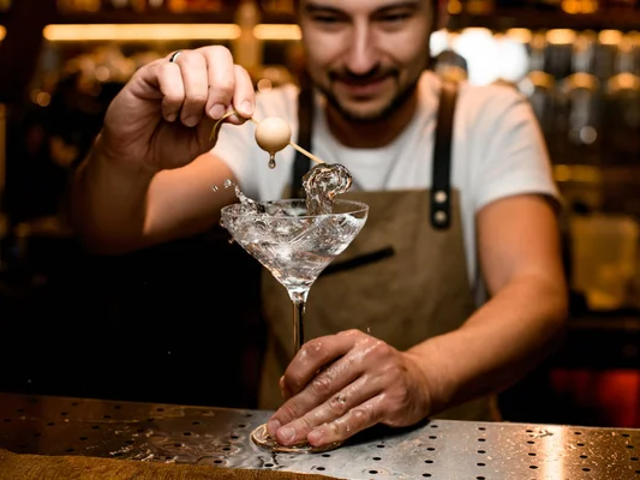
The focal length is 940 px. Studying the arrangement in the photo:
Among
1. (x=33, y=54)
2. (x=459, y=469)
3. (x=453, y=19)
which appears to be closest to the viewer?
(x=459, y=469)

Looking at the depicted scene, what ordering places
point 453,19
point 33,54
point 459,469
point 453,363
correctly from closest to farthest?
1. point 459,469
2. point 453,363
3. point 33,54
4. point 453,19

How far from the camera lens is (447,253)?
1982mm

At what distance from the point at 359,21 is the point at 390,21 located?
0.07 m

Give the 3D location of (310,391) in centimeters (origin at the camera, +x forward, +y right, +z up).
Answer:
(125, -1, -20)

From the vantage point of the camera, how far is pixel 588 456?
1.19m

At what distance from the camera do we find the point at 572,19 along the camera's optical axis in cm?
370

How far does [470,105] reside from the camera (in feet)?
6.79

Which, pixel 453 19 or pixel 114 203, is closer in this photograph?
pixel 114 203

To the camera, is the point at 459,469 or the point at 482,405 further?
the point at 482,405

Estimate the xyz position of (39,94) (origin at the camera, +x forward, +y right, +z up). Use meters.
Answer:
(3.36, -1.00, 0.52)

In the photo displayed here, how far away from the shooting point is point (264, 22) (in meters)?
3.75

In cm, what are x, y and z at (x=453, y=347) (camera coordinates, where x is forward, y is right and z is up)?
(151, 21, -17)

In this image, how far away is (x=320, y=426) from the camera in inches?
47.8

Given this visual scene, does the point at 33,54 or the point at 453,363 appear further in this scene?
the point at 33,54

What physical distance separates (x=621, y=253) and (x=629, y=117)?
1.01 metres

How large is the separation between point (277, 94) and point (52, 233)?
4.08ft

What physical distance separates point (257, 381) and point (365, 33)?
140cm

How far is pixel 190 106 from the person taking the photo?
4.18 ft

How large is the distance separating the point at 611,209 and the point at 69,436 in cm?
334

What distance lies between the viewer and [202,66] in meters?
1.28

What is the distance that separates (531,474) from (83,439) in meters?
0.57

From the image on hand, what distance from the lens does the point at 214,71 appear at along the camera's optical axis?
50.4 inches
